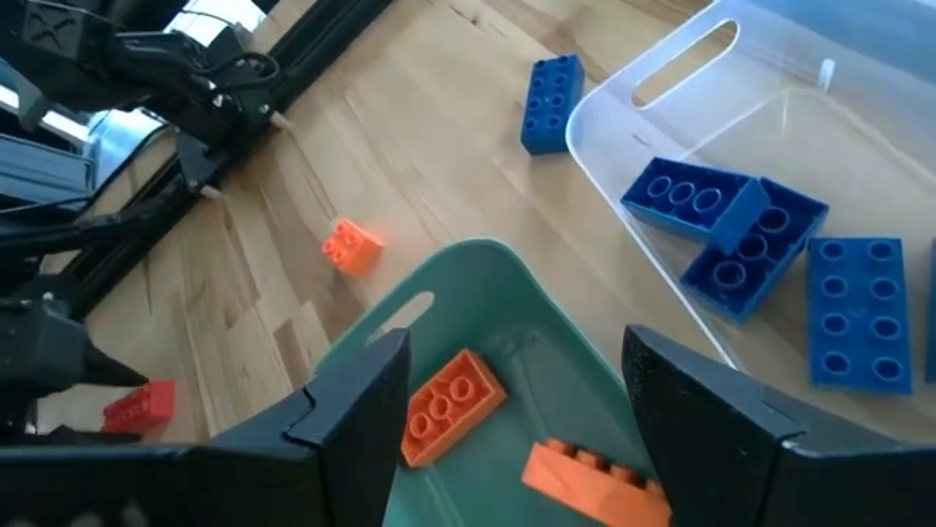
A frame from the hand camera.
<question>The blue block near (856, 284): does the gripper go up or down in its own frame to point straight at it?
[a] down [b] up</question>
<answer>[a] down</answer>
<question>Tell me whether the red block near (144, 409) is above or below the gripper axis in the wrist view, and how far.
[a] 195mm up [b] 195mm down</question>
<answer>[b] 195mm down</answer>
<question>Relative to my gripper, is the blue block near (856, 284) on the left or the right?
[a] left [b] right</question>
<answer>[b] right</answer>
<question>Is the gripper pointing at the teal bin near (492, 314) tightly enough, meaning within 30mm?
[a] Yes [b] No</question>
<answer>[b] No</answer>
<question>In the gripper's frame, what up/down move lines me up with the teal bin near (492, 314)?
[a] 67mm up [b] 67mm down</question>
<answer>[b] 67mm down</answer>
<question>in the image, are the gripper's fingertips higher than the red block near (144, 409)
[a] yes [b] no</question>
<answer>[a] yes</answer>
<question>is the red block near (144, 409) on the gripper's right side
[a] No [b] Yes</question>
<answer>[a] No</answer>
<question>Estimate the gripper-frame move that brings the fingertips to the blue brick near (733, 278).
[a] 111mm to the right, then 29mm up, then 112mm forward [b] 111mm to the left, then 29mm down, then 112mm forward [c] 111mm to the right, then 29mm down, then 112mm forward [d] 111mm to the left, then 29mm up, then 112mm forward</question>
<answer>[c] 111mm to the right, then 29mm down, then 112mm forward</answer>
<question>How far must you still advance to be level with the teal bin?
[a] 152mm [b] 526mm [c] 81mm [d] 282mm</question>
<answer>[a] 152mm</answer>
